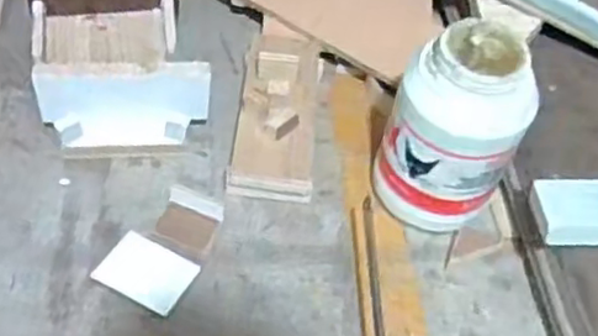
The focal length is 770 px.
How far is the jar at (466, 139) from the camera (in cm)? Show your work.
Opposite edges: (506, 26), (401, 221)
Real size ~ 16.4 cm
Size in the image = sqrt((506 - 401)**2 + (221 - 26)**2) = 221 px
Distance = focal length * real size / size in the image = 770 * 16.4 / 221 = 57.1 cm
